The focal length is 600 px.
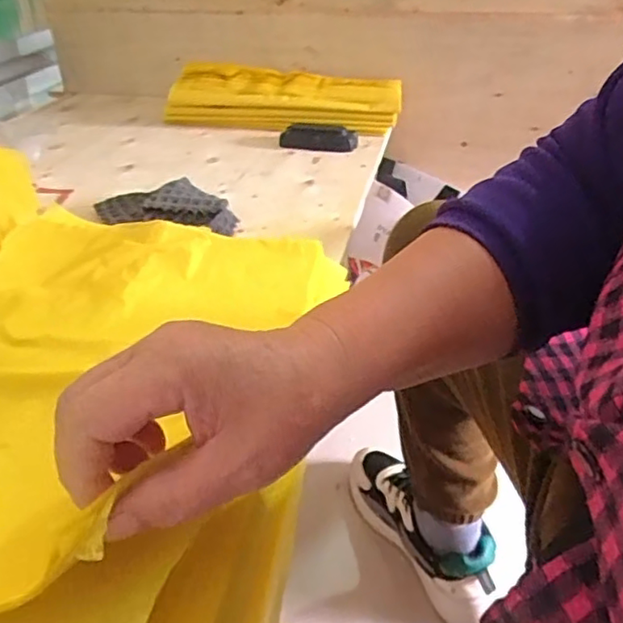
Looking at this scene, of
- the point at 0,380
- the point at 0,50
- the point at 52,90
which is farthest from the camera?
the point at 52,90

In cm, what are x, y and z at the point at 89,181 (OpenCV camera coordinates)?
(-29.2, -17.2, 77.6)

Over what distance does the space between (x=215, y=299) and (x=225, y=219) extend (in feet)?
0.627

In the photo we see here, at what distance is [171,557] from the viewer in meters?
0.240

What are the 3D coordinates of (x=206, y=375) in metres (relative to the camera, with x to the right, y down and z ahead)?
(-0.039, 0.023, 0.224)

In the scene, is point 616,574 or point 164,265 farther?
point 164,265

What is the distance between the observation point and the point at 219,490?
0.231m

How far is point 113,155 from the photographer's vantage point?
839mm

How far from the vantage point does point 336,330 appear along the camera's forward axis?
269 mm

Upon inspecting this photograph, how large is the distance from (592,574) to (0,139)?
844 millimetres

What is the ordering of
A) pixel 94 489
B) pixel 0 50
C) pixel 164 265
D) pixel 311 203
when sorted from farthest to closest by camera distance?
1. pixel 0 50
2. pixel 311 203
3. pixel 164 265
4. pixel 94 489

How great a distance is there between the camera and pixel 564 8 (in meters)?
0.884

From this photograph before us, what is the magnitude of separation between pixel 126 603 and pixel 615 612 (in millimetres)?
169

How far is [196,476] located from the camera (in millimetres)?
229

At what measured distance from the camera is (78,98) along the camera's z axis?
43.83 inches

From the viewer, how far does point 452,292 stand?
28.6 cm

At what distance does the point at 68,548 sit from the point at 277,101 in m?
0.814

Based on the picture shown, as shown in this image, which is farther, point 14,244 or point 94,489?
point 14,244

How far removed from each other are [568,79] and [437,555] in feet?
2.444

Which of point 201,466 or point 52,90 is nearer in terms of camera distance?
point 201,466

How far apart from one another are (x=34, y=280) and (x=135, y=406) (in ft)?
1.045

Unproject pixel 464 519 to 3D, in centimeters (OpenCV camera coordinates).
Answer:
(16.7, 22.3, 67.6)

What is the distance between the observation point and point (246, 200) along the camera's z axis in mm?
705
